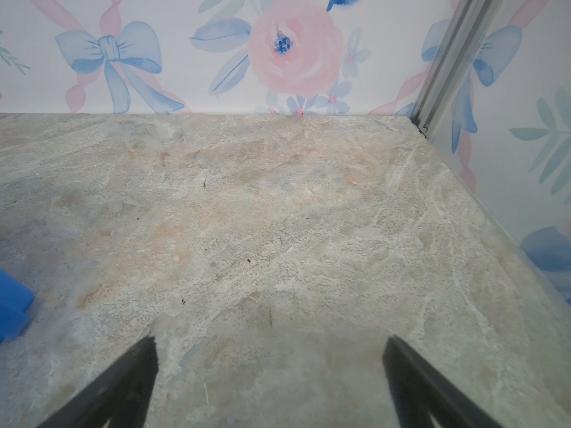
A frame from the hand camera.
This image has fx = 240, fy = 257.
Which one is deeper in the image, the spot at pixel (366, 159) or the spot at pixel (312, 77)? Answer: the spot at pixel (312, 77)
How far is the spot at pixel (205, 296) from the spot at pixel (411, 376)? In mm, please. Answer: around 151 millimetres
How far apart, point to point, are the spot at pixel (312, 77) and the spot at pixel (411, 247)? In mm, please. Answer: around 294 millimetres
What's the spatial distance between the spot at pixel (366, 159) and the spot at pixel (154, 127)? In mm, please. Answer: around 303 millimetres
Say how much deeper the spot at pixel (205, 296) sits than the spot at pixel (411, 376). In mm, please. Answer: around 108 millimetres
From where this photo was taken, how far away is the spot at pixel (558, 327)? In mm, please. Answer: around 194 millimetres
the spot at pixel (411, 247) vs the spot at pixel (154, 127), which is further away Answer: the spot at pixel (154, 127)
